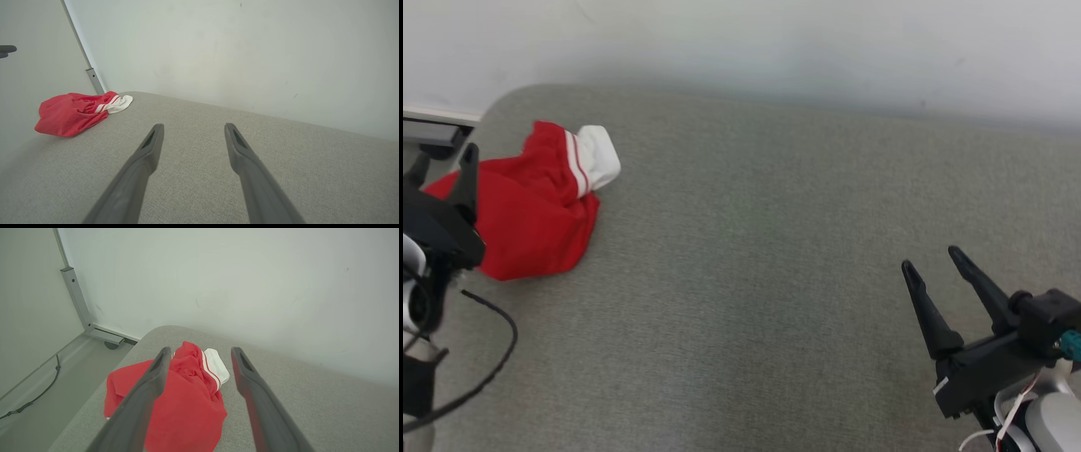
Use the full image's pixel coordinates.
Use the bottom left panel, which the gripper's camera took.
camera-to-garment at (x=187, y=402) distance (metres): 0.192
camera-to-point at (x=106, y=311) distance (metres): 0.659
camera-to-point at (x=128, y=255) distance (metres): 0.483
